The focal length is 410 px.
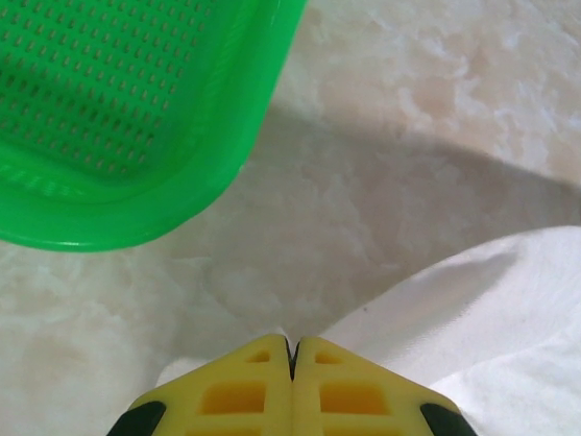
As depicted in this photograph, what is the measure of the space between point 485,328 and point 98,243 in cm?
26.1

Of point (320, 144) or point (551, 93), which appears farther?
point (551, 93)

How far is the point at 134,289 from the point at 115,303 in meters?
0.012

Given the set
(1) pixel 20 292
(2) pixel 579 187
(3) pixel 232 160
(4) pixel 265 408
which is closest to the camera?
(4) pixel 265 408

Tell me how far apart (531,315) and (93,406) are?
295 millimetres

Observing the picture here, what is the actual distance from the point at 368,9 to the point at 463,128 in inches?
4.54

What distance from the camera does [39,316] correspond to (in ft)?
0.706

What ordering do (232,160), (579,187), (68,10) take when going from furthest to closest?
(579,187) > (68,10) > (232,160)

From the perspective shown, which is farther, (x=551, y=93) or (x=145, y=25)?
(x=551, y=93)

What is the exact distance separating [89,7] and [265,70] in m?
0.146

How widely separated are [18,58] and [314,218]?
0.197m

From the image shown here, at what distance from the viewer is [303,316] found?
0.256 metres

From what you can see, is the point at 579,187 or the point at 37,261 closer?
the point at 37,261

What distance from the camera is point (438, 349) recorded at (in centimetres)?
27.6

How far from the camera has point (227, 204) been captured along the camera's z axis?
0.252 meters

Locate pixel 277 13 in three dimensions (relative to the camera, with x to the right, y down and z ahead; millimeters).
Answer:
(-6, -90, 178)

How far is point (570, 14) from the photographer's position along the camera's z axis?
36.6 centimetres

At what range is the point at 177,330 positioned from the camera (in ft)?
0.768

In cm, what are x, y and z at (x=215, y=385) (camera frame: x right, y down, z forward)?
(-1.3, 2.9, 7.1)

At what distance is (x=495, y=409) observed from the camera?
11.25 inches

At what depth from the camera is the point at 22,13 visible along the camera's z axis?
0.232 m

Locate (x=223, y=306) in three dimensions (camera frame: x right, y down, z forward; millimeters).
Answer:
(-39, 52, 243)

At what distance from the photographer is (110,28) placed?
0.802ft
